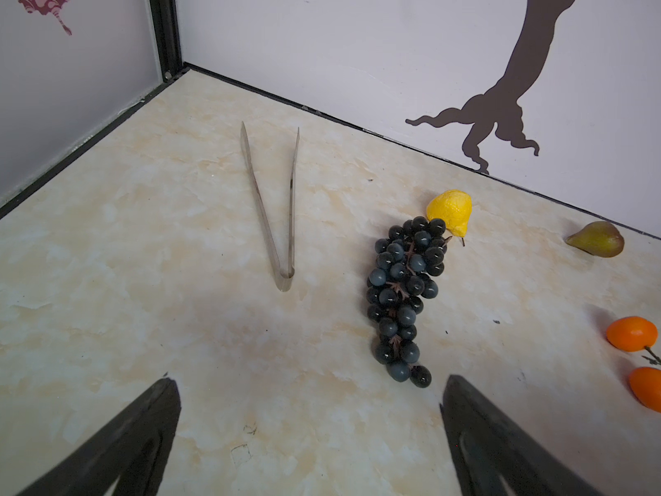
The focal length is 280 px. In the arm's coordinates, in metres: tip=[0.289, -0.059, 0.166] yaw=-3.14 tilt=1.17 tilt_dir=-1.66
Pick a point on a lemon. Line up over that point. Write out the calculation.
Lemon: pixel (450, 205)
Spot straight below the gripper: (262, 446)
Gap right in the image ≈ 0.220 m
Gap up in the image ≈ 0.243 m
Image right, in the arm's axes = (cos(yaw), sin(yaw)) = (cos(-3.14), sin(-3.14)) = (-1.000, -0.002)
Image up, in the arm's axes = (-sin(yaw), cos(yaw)) = (0.002, -1.000)
Move = gap right × image right + gap up × image up = 0.220 × (-1.000, -0.002) + 0.243 × (0.002, -1.000) = (-0.220, -0.243) m
Target = tip + move = (0.289, -0.059) + (-0.220, -0.243) = (0.069, -0.302) m
Distance to move = √((-0.220)² + (-0.243)²) = 0.328 m
Lined up before moving (within 0.02 m)? 0.328 ≥ 0.02, so no
